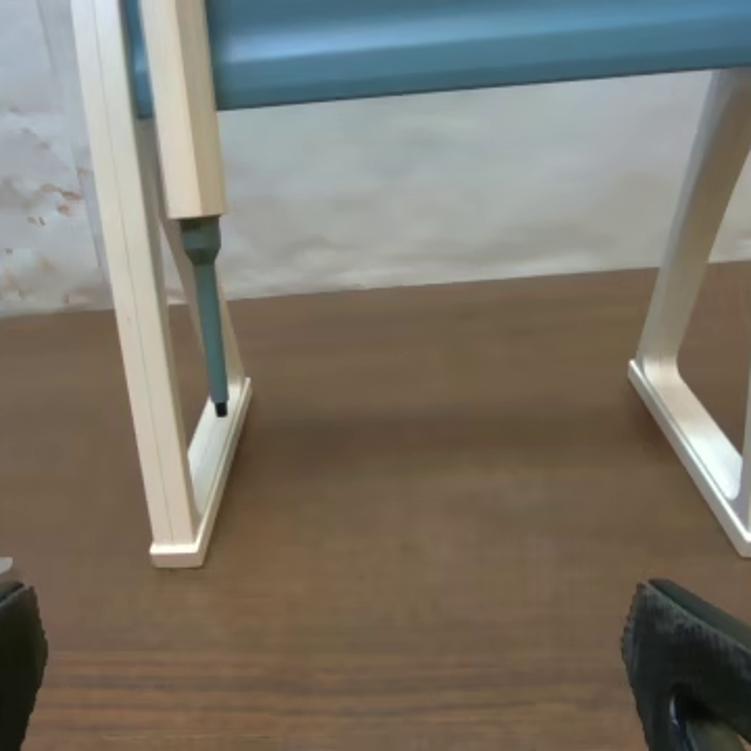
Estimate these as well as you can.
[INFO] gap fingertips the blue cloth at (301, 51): 24 cm
